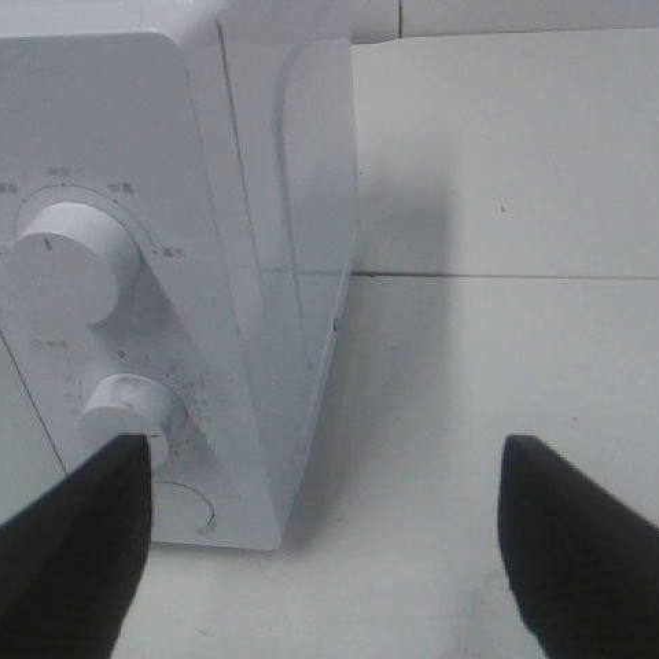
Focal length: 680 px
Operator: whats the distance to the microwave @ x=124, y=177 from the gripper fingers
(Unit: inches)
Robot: ~5.0 inches
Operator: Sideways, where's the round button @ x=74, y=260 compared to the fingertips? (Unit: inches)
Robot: left: 3.0 inches
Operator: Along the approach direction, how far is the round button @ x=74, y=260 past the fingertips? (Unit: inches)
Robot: ~4.0 inches
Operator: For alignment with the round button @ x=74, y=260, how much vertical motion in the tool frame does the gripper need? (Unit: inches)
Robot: up: 0.4 inches
